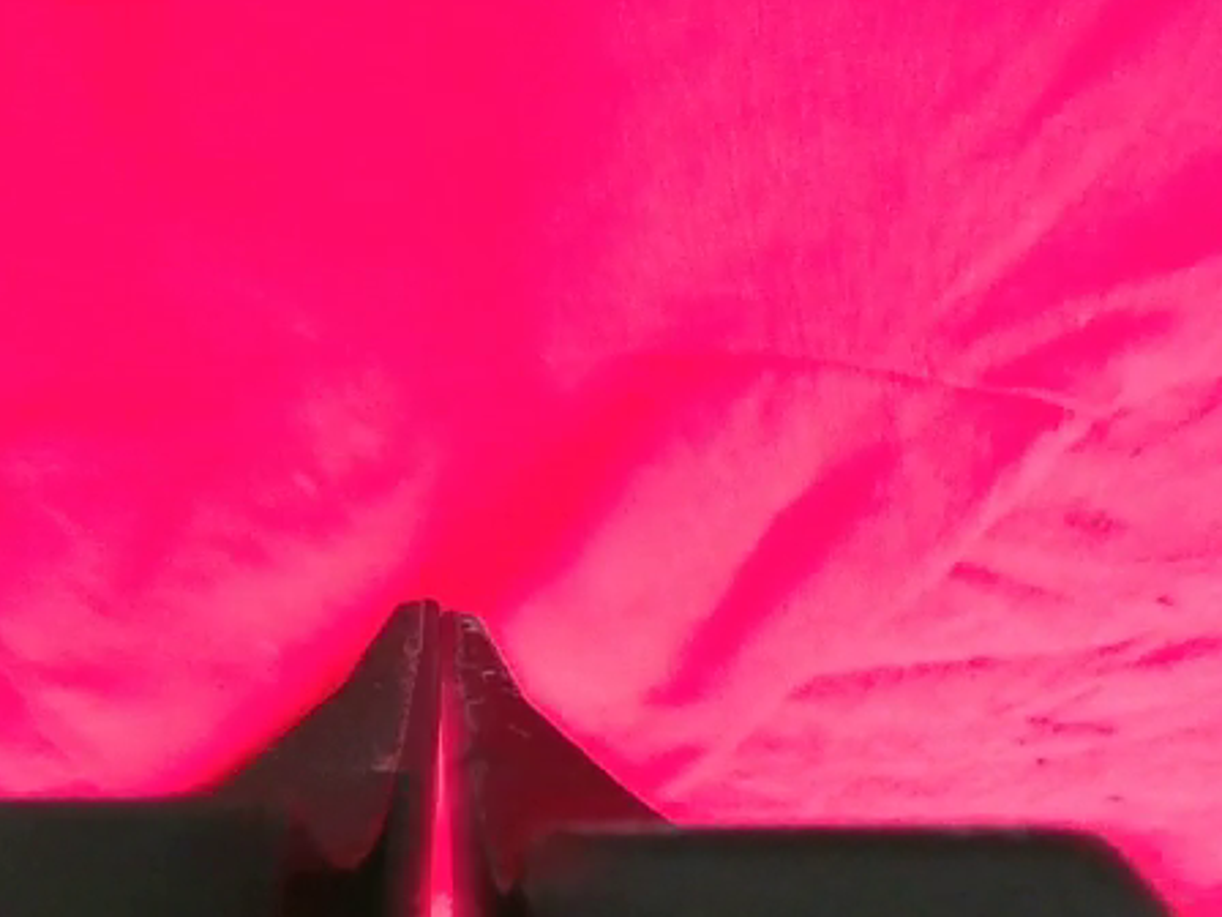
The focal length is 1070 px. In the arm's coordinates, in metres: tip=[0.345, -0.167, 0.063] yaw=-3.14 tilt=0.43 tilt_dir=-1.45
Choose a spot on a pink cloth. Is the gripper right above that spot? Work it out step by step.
Pink cloth: pixel (746, 266)
Going straight down, the gripper lands at: (459, 500)
Error right in the image ≈ 0.044 m
Error up in the image ≈ 0.044 m
Image right, in the arm's axes = (cos(yaw), sin(yaw)) = (cos(-3.14), sin(-3.14)) = (-1.000, -0.002)
Image up, in the arm's axes = (-sin(yaw), cos(yaw)) = (0.002, -1.000)
Move = error right × image right + error up × image up = 0.044 × (-1.000, -0.002) + 0.044 × (0.002, -1.000) = (-0.044, -0.044) m
New position = tip + move = (0.345, -0.167) + (-0.044, -0.044) = (0.301, -0.211) m
Length of the move = √((-0.044)² + (-0.044)²) = 0.062 m
Lined up (within 0.02 m)? 0.062 ≥ 0.02, so no
